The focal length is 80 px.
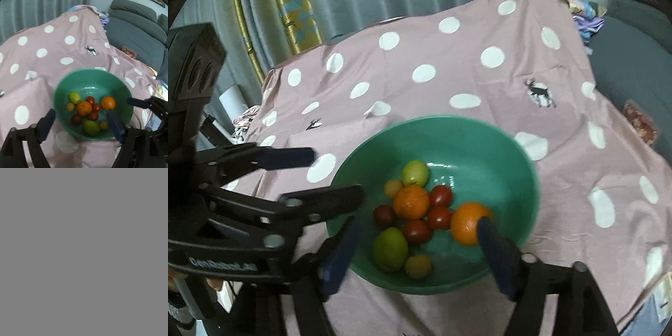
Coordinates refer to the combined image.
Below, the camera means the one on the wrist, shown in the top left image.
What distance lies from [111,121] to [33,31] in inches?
24.92

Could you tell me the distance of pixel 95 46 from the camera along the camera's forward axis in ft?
1.69

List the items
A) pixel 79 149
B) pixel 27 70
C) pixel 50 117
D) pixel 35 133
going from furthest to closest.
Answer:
1. pixel 27 70
2. pixel 79 149
3. pixel 50 117
4. pixel 35 133

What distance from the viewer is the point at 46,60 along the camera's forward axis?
39.6 centimetres

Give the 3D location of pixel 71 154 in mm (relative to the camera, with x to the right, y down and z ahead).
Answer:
(-28, 160, 127)

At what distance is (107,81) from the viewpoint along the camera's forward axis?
0.26 metres

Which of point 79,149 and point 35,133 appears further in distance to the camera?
point 79,149

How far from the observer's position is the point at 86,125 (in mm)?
183

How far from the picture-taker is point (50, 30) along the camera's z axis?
16.93 inches

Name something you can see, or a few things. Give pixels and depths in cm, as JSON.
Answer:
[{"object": "grey sofa", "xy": [140, 39], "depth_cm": 47.6}, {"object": "green bowl", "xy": [92, 77], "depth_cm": 26.7}, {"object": "patterned packet", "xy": [129, 52], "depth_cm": 49.6}]

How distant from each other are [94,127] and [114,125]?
0.11m

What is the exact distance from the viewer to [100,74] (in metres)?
0.26

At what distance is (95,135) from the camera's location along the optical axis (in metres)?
0.17

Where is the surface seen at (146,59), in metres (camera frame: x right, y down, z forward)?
(0.494, -0.199, 0.459)

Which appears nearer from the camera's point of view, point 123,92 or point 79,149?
point 79,149

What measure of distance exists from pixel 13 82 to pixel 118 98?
0.47 meters

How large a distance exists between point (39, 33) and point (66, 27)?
19.5 cm

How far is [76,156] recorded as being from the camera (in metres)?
0.12
